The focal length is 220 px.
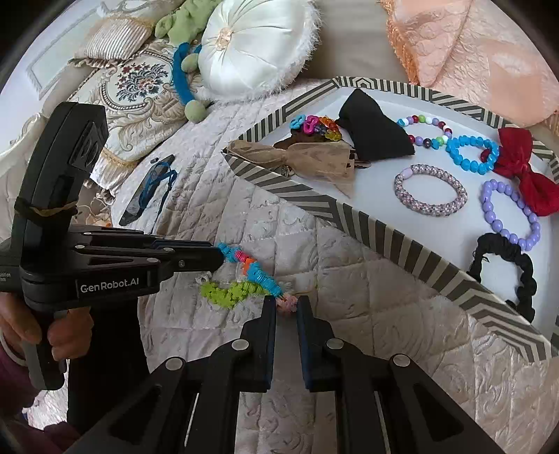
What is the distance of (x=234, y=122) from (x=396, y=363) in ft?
1.36

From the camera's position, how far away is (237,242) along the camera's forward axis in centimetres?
17.8

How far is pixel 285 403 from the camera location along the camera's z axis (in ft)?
0.33

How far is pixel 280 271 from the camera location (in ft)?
0.49

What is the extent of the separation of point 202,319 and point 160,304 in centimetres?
6.0

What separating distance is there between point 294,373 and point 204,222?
165 millimetres

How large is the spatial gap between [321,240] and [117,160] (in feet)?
2.00

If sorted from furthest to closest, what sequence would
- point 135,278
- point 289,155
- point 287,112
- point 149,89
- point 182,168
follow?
point 149,89
point 182,168
point 287,112
point 289,155
point 135,278

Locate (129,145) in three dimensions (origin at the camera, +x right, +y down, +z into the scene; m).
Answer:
(-0.421, -0.285, 0.436)

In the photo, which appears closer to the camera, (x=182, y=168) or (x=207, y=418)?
(x=207, y=418)

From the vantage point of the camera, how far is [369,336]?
10.8 cm

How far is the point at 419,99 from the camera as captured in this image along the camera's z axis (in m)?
0.18

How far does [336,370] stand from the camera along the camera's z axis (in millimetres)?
68

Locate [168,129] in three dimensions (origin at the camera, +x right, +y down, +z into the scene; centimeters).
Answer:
(-32.2, -33.6, 48.4)

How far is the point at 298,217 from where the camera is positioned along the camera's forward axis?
0.17 metres

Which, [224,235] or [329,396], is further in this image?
[224,235]

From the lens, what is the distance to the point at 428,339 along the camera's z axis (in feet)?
0.31
